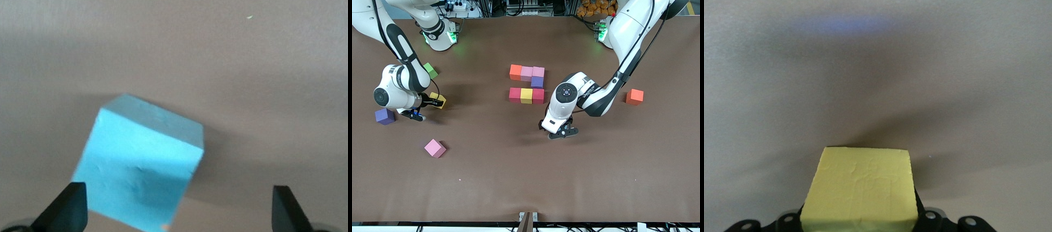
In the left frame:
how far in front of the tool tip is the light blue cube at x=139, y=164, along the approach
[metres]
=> 0.014
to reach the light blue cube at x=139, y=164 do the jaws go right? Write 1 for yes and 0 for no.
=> 0
